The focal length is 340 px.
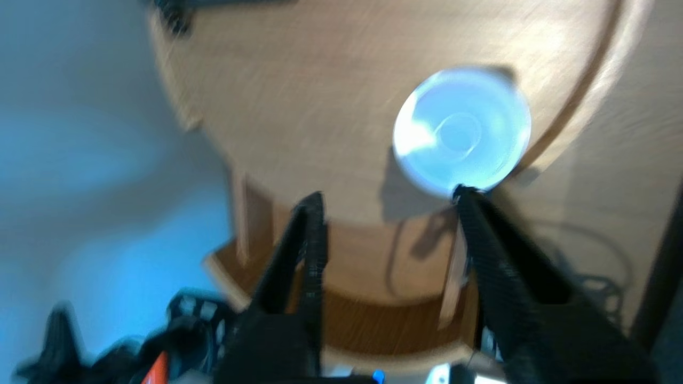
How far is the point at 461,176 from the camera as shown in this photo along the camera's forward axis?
24.3 cm

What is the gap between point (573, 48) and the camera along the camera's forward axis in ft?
0.751

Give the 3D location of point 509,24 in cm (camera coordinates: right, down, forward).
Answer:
(11.7, -11.8, 23.8)

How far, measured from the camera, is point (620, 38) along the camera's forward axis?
0.713 feet

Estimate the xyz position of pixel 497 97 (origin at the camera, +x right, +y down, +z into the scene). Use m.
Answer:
(0.100, -0.062, 0.222)

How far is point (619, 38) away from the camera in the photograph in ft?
0.713

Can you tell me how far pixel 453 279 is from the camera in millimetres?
373

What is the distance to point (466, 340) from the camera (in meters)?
0.337

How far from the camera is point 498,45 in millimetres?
244

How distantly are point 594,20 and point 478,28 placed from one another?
0.232 feet

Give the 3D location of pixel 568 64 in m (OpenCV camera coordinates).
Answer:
(0.154, -0.088, 0.232)

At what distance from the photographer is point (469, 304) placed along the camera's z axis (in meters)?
0.374

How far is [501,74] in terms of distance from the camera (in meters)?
0.248
